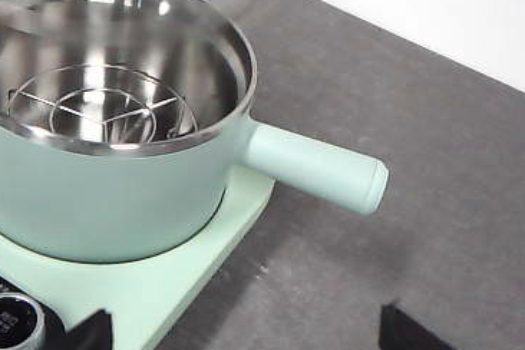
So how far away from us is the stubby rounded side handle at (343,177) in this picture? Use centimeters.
33.9 centimeters
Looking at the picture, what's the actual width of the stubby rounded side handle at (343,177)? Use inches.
1.1 inches
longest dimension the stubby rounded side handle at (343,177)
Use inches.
3.0 inches
